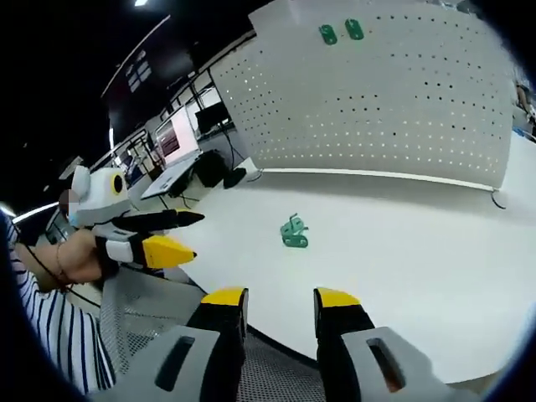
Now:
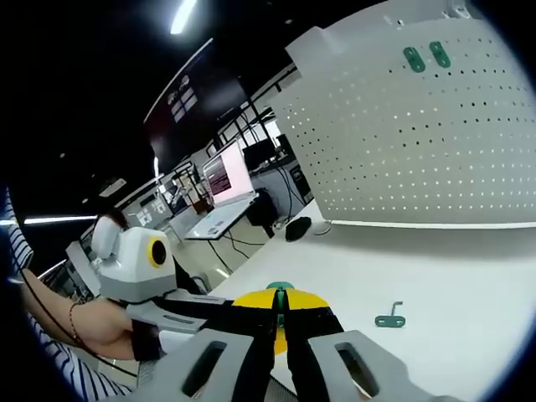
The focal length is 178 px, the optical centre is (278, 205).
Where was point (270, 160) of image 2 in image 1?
[222, 123]
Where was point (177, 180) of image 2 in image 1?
[132, 150]
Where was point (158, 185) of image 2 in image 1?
[114, 157]
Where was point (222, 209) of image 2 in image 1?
[172, 168]
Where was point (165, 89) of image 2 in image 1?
[123, 63]
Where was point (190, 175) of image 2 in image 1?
[144, 143]
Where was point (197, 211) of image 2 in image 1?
[151, 178]
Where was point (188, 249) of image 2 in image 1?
hidden
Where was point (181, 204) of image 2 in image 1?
[136, 174]
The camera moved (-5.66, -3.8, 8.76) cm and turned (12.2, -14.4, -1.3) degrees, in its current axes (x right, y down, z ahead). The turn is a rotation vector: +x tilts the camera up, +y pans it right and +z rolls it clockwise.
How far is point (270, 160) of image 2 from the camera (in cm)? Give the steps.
Match in image 1: (222, 123)
Lens distortion: too large to triangulate
Depth by eye: about 308.1 cm
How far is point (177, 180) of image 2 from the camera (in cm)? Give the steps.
Match in image 1: (132, 150)
Lens distortion: too large to triangulate
Depth by eye: about 450.5 cm
